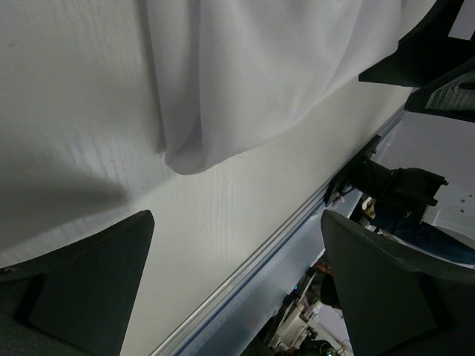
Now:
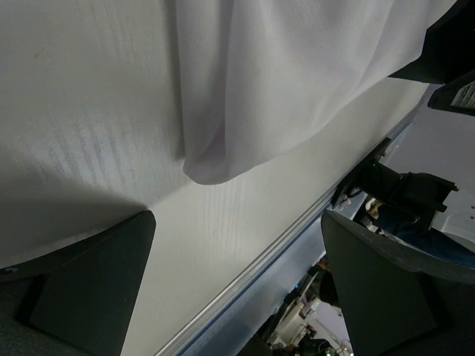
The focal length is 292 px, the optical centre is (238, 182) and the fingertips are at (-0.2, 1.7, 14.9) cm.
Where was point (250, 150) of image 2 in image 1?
[226, 139]
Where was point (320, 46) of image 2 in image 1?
[289, 37]
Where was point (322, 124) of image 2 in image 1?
[301, 116]
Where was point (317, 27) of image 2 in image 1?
[284, 18]
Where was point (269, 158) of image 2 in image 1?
[248, 147]
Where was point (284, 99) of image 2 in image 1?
[258, 88]
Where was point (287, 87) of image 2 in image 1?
[260, 77]
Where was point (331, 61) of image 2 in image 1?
[303, 53]
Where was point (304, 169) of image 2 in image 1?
[293, 165]
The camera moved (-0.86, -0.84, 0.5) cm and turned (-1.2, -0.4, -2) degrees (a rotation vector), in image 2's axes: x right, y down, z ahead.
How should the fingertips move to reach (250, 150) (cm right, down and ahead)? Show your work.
Same point in image 1: (226, 139)
Lens distortion: small
With the camera's turn undone = (226, 139) rotated by (1.2, 0.4, 2) degrees = (230, 132)
Disparity in x = 230 − 250 = -20 px
Pixels from centre = 230 − 238 = -8 px
Depth = (focal length × move right − pixels from centre × move ahead) / disparity = (292 × (-0.86) − (-8) × 0.5) / (-20) = (-251.12 − (-4)) / (-20) = -247.12 / (-20) = 12.4 cm
Right of the camera = (x − centre x) × depth / focal length = (250 − 238) × 12.4 / 292 = 0.5 cm
Down from the camera = (y − centre y) × depth / focal length = (150 − 182) × 12.4 / 292 = -1.4 cm
From the fingertips = (right, down, depth) − fingertips = (0.5, -1.4, 12.4) − (-0.2, 1.7, 14.9) = (0.7, -3.1, -2.5) cm
Between the fingers? no
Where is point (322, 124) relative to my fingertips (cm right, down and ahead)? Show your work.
Same point in image 1: (301, 116)
Lens distortion: small
With the camera's turn undone = (301, 116) rotated by (1.2, 0.4, 2) degrees = (306, 112)
Disparity in x = 306 − 322 = -16 px
Pixels from centre = 306 − 238 = 68 px
Depth = (focal length × move right − pixels from centre × move ahead) / disparity = (292 × (-0.86) − 68 × 0.5) / (-16) = (-251.12 − 34) / (-16) = -285.12 / (-16) = 17.8 cm
Right of the camera = (x − centre x) × depth / focal length = (322 − 238) × 17.8 / 292 = 5.1 cm
Down from the camera = (y − centre y) × depth / focal length = (124 − 182) × 17.8 / 292 = -3.5 cm
From the fingertips = (right, down, depth) − fingertips = (5.1, -3.5, 17.8) − (-0.2, 1.7, 14.9) = (5.3, -5.2, 2.9) cm
Between the fingers? no
